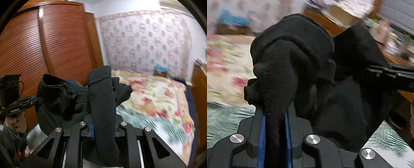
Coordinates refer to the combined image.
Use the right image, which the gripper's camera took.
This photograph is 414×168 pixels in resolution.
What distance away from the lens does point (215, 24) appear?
1624 millimetres

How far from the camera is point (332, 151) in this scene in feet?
0.255

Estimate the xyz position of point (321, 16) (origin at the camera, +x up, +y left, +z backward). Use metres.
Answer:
(0.728, -0.134, -1.880)

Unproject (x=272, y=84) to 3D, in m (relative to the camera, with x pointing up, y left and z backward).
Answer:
(0.000, 0.023, -0.109)

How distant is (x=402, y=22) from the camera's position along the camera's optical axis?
5.205 ft

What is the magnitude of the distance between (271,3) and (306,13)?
45.6 centimetres

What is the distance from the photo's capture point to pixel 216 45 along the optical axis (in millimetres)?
1041

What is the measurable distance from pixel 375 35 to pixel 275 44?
1706mm

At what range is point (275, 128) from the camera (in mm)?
98

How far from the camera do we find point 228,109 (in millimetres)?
340

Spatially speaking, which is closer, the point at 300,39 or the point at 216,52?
the point at 300,39

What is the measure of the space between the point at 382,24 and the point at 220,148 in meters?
1.756

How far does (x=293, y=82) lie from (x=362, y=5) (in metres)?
1.944

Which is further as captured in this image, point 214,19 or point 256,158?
point 214,19

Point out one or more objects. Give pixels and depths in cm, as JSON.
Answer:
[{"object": "black garment", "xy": [303, 75], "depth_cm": 12.7}, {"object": "palm-leaf cover", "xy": [210, 119], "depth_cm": 30.1}]

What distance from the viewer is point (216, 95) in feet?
2.362

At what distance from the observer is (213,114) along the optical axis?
314 millimetres
